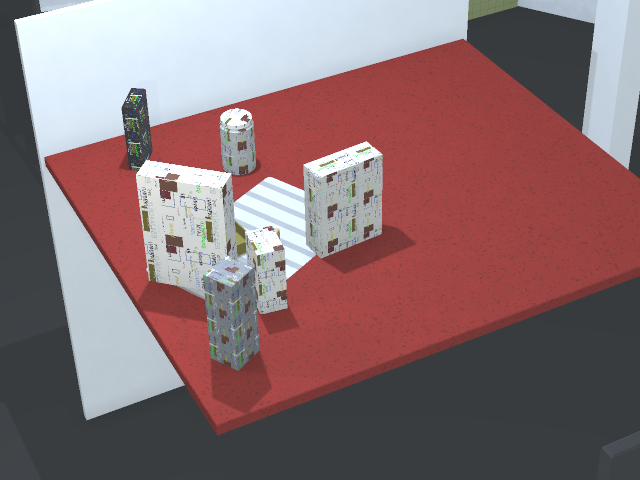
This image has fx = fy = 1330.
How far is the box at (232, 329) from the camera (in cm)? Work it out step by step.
Actual span ≈ 24.0 cm
Endpoints: (227, 256), (235, 369)
Span in pixels = sqrt((235 - 227)^2 + (369 - 256)^2) = 113 px
Distance from the camera = focal length * actual span / span in pixels = 1330 * 24.0 / 113 = 282.5 cm
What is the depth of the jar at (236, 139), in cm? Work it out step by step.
Actual span ≈ 15.9 cm
Endpoints: (235, 109), (239, 174)
Span in pixels = sqrt((239 - 235)^2 + (174 - 109)^2) = 65 px
Distance from the camera = focal length * actual span / span in pixels = 1330 * 15.9 / 65 = 325.3 cm
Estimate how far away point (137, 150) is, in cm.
326.4
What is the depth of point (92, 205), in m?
3.191
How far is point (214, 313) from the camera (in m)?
2.665
